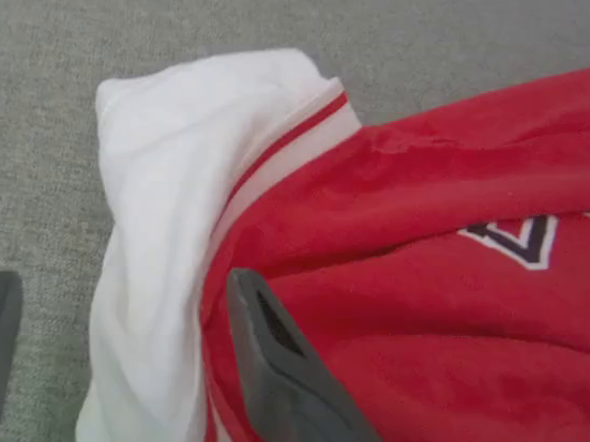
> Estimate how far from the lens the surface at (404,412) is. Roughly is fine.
12 centimeters.
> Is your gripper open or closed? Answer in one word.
Open
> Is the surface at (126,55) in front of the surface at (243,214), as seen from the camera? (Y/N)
N.
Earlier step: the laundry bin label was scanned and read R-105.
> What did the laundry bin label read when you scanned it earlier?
The laundry bin label read R-105.
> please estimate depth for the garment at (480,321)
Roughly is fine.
14 centimeters.
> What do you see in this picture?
A red and white piece of fabric, with a striped band and part of a dark, white-edged design, lies crumpled on a grey textured surface, with dark gripper fingers at the edge of the view.
